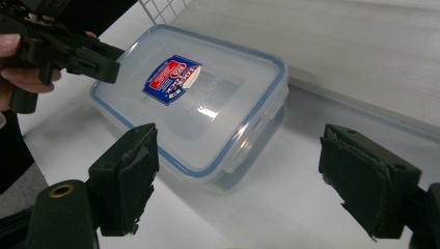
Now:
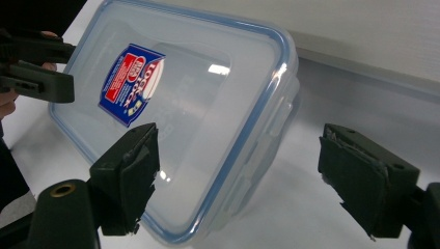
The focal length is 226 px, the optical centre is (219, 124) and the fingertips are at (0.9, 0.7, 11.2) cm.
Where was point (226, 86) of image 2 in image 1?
[239, 88]
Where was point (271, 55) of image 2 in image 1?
[272, 72]
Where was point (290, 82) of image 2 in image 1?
[283, 88]
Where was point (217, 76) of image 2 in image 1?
[233, 82]
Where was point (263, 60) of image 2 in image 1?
[266, 75]
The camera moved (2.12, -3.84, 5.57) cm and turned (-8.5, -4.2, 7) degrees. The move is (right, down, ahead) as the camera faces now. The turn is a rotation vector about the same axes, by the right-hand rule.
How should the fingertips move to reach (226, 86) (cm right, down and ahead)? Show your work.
In image 1: (239, 88)
Lens distortion: small
With the camera's turn undone = (239, 88) rotated by (8.5, 4.2, -7) degrees = (250, 49)
Disparity in y = 49 - 86 = -37 px
Pixels from centre = 49 - 124 = -75 px
Depth = (focal length · move down - pixels from centre · move ahead) / disparity = (226 · (-3.84) - (-75) · 5.57) / (-37) = (-867.84 - (-417.75)) / (-37) = -450.09 / (-37) = 12.2 cm
Right of the camera = (x - centre x) · depth / focal length = (226 - 219) · 12.2 / 226 = 0.4 cm
Down from the camera = (y - centre y) · depth / focal length = (86 - 124) · 12.2 / 226 = -2.1 cm
Offset = (right, down, depth) - fingertips = (0.4, -2.1, 12.2) - (0.9, 0.7, 11.2) = (-0.5, -2.8, 1.0) cm
Would the fingertips close on that exact spot? no
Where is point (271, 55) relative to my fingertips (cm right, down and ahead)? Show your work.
In image 1: (272, 72)
Lens distortion: small
With the camera's turn undone = (272, 72) rotated by (8.5, 4.2, -7) degrees = (284, 26)
Disparity in y = 26 - 55 = -29 px
Pixels from centre = 26 - 124 = -98 px
Depth = (focal length · move down - pixels from centre · move ahead) / disparity = (226 · (-3.84) - (-98) · 5.57) / (-29) = (-867.84 - (-545.86)) / (-29) = -321.98 / (-29) = 11.1 cm
Right of the camera = (x - centre x) · depth / focal length = (271 - 219) · 11.1 / 226 = 2.6 cm
Down from the camera = (y - centre y) · depth / focal length = (55 - 124) · 11.1 / 226 = -3.4 cm
Offset = (right, down, depth) - fingertips = (2.6, -3.4, 11.1) - (0.9, 0.7, 11.2) = (1.7, -4.1, -0.1) cm
Would the fingertips close on that exact spot? no
